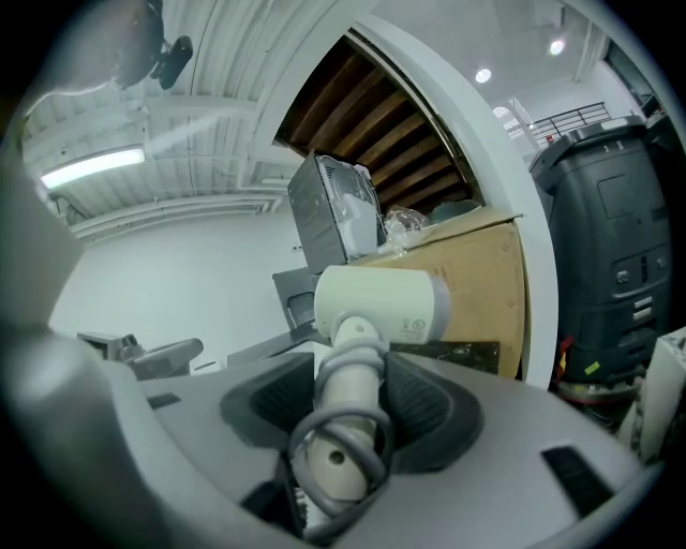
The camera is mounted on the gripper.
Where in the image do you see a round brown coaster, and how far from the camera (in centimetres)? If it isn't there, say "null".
null

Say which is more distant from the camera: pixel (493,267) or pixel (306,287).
Pixel (306,287).

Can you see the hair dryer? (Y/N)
Y.

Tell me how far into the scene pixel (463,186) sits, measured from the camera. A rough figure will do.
170 centimeters.

